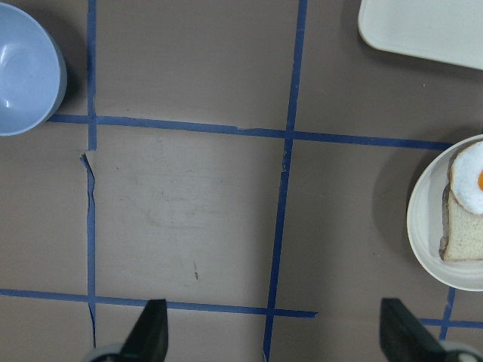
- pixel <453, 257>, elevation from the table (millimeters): 18
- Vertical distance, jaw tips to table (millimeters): 284
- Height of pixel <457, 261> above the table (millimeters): 17
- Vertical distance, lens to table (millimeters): 431
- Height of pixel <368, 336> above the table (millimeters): 0
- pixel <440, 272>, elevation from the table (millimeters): 17
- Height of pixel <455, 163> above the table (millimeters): 23
